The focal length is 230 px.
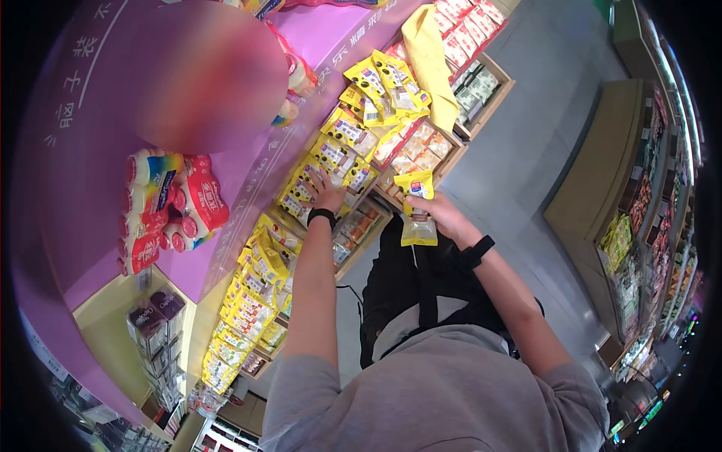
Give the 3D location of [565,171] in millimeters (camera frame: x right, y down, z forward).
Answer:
(1342, -314, 1047)

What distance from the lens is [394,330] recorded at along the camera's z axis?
1.179 feet

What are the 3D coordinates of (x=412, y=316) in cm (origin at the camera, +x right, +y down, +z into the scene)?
(8.7, 16.3, 36.0)

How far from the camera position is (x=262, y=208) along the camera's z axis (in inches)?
21.57

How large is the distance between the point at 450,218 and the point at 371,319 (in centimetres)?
25.5

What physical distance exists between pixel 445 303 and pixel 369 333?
0.164 m

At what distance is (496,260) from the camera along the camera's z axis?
314 mm

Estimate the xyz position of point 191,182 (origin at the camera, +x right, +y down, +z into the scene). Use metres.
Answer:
(-0.247, -0.054, 0.266)

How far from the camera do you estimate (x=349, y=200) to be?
60.5 centimetres

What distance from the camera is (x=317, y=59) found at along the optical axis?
0.266 m

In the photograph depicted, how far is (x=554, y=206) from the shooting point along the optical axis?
1105 mm

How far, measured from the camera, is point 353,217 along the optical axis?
86.2 cm

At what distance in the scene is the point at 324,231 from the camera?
43.6 cm

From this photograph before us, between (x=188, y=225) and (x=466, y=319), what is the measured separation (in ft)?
1.521

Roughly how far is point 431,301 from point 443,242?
0.363 feet

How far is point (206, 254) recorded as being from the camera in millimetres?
375

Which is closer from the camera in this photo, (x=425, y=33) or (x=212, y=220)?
(x=212, y=220)

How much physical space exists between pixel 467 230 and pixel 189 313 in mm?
658

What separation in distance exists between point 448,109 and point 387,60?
170 mm
